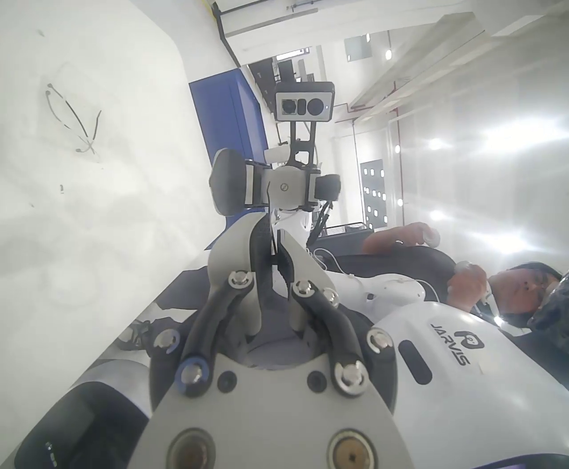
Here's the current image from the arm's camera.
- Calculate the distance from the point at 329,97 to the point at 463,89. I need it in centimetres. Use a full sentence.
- The 3D distance between the point at 329,97 and the point at 463,89 comes to 597.2 centimetres.
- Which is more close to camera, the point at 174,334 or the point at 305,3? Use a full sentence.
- Out of the point at 174,334 and the point at 305,3, closest to the camera is the point at 174,334.
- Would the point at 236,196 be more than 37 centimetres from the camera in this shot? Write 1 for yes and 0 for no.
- 0
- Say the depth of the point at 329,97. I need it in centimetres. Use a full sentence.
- The point at 329,97 is at a depth of 22.7 centimetres.
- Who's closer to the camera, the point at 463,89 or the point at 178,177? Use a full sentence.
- When the point at 463,89 and the point at 178,177 are compared by distance to the camera, the closer is the point at 178,177.
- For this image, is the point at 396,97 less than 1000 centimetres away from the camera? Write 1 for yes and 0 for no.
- 1
